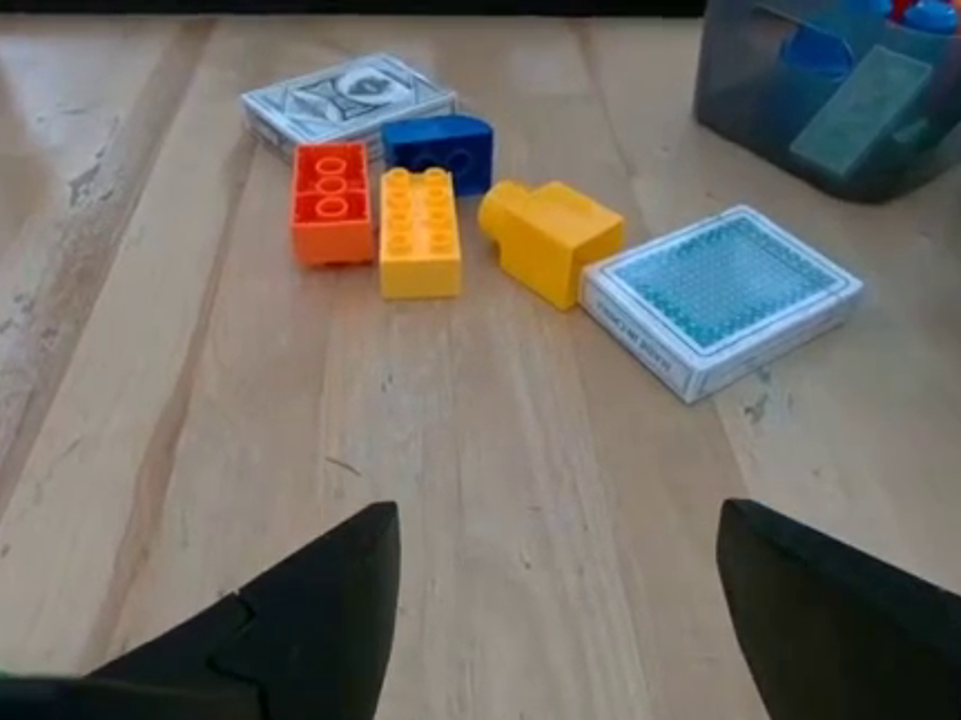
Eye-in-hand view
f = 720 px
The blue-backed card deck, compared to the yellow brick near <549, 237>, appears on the right side in the image.
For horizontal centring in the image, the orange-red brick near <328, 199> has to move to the right.
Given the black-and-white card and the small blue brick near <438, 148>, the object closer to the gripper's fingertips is the small blue brick.
